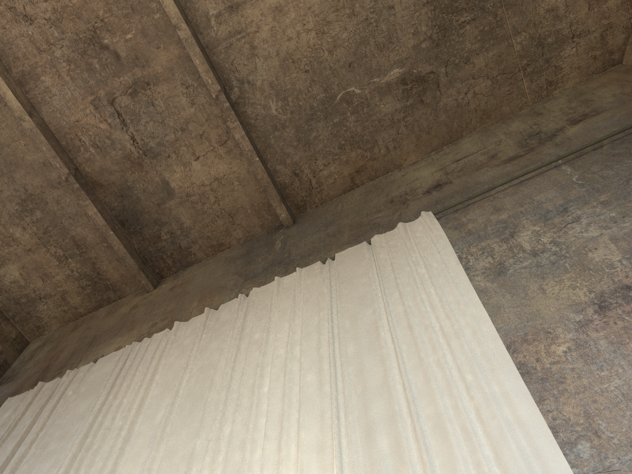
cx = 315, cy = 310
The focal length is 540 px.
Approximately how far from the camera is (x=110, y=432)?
264 inches

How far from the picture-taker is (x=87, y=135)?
9.86 meters

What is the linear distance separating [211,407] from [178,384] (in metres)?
0.95

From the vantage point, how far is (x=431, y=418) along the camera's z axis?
4.40 metres

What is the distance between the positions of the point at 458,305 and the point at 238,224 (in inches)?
246

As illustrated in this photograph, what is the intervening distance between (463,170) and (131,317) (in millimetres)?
6547

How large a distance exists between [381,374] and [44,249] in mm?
8680

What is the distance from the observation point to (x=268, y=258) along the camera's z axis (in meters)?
9.50

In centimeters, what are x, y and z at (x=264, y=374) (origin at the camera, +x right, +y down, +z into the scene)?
(-58, 73, 611)

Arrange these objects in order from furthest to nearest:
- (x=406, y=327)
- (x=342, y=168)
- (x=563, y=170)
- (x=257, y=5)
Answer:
(x=342, y=168)
(x=257, y=5)
(x=563, y=170)
(x=406, y=327)

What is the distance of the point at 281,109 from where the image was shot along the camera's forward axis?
9640mm

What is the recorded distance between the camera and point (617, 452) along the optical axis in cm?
358

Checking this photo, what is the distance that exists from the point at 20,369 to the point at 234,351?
21.1 feet

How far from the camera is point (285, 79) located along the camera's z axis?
939cm

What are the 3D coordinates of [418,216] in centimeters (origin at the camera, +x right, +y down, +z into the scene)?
(152, -139, 804)

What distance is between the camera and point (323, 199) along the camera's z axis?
34.4ft

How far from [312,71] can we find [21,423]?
24.1ft

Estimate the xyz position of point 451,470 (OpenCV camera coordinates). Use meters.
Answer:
(0.97, 1.15, 3.88)

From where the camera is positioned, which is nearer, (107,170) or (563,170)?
(563,170)

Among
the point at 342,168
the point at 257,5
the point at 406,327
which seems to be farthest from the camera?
the point at 342,168

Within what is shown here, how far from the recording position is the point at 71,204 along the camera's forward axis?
10.5m

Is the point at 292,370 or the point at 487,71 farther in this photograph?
the point at 487,71

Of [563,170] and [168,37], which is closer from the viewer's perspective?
[563,170]
